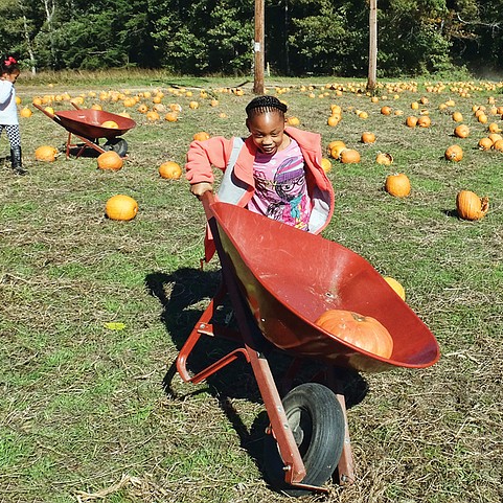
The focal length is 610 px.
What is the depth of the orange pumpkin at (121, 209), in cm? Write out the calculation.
Opposite edges: (104, 208), (138, 208)
Real size ≈ 35.9 cm
Size in pixels = 138 − 104 = 34 px
Distance = focal length × real size ÷ size in pixels = 610 × 35.9 ÷ 34 = 644.1 cm
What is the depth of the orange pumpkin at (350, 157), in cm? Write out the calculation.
Opposite edges: (340, 156), (360, 156)
Real size ≈ 31.7 cm
Size in pixels = 360 − 340 = 20 px
Distance = focal length × real size ÷ size in pixels = 610 × 31.7 ÷ 20 = 966.9 cm
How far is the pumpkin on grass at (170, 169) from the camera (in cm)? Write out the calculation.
Opposite edges: (158, 170), (182, 170)
Real size ≈ 33.0 cm
Size in pixels = 182 − 158 = 24 px
Distance = focal length × real size ÷ size in pixels = 610 × 33.0 ÷ 24 = 838.8 cm
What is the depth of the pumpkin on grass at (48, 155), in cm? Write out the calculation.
Opposite edges: (34, 154), (58, 154)
Real size ≈ 36.3 cm
Size in pixels = 58 − 34 = 24 px
Distance = focal length × real size ÷ size in pixels = 610 × 36.3 ÷ 24 = 922.6 cm
